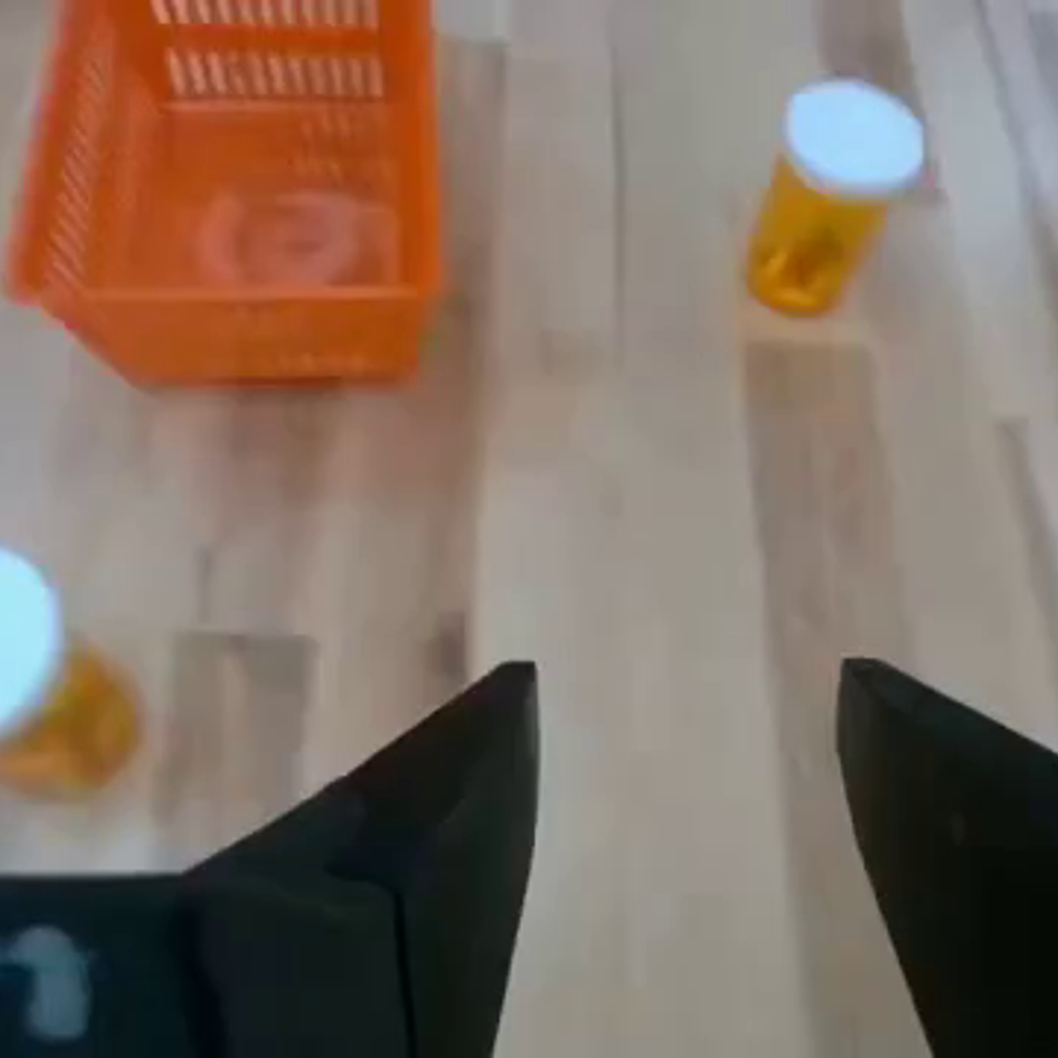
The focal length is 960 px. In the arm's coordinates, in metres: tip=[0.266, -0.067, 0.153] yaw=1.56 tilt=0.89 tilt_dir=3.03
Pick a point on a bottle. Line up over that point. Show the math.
Bottle: pixel (850, 160)
Spot straight below the gripper: (578, 924)
Error right in the image ≈ 0.071 m
Error up in the image ≈ 0.206 m
Image right, in the arm's axes = (cos(yaw), sin(yaw)) = (cos(1.56), sin(1.56)) = (0.011, 1.000)
Image up, in the arm's axes = (-sin(yaw), cos(yaw)) = (-1.000, 0.011)
Move = error right * image right + error up * image up = 0.071 * (0.011, 1.000) + 0.206 * (-1.000, 0.011) = (-0.205, 0.073) m
Goal = tip + move = (0.266, -0.067) + (-0.205, 0.073) = (0.061, 0.006) m
Distance to move = sqrt((-0.205)^2 + 0.073^2) = 0.218 m
Lined up before moving (within 0.02 m)? 0.218 >= 0.02, so no
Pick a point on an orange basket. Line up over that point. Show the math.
Orange basket: pixel (230, 204)
Spot straight below the gripper: (578, 924)
Error right in the image ≈ -0.129 m
Error up in the image ≈ 0.231 m
Image right, in the arm's axes = (cos(yaw), sin(yaw)) = (cos(1.56), sin(1.56)) = (0.011, 1.000)
Image up, in the arm's axes = (-sin(yaw), cos(yaw)) = (-1.000, 0.011)
Move = error right * image right + error up * image up = -0.129 * (0.011, 1.000) + 0.231 * (-1.000, 0.011) = (-0.232, -0.126) m
Goal = tip + move = (0.266, -0.067) + (-0.232, -0.126) = (0.034, -0.193) m
Distance to move = sqrt((-0.232)^2 + (-0.126)^2) = 0.264 m
Lined up before moving (within 0.02 m)? 0.264 >= 0.02, so no
